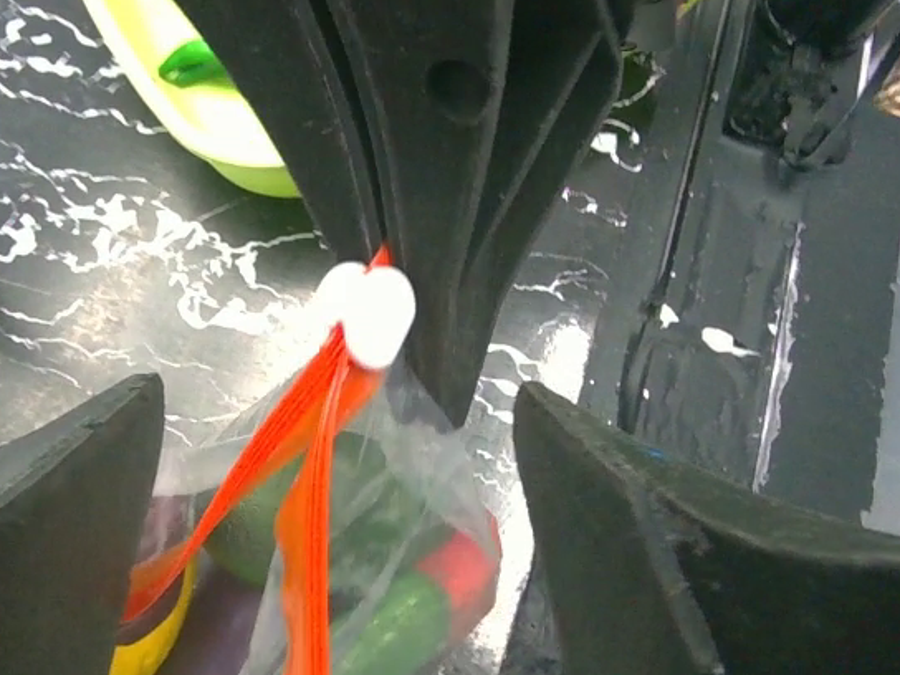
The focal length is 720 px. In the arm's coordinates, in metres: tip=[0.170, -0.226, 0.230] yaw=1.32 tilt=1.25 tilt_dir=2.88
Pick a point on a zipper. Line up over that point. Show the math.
Zipper: pixel (308, 444)
Where the gripper would land: (334, 394)
Offset right in the image ≈ -0.004 m
Offset up in the image ≈ -0.017 m
Image right, in the arm's axes = (cos(yaw), sin(yaw)) = (cos(1.32), sin(1.32)) = (0.248, 0.969)
Image up, in the arm's axes = (-sin(yaw), cos(yaw)) = (-0.969, 0.248)
Move = offset right × image right + offset up × image up = -0.004 × (0.248, 0.969) + (-0.017) × (-0.969, 0.248) = (0.015, -0.008) m
Goal = tip + move = (0.170, -0.226) + (0.015, -0.008) = (0.185, -0.234) m
Length of the move = √(0.015² + (-0.008)²) = 0.017 m
Lined up before moving (within 0.02 m)? 0.017 < 0.02, so yes
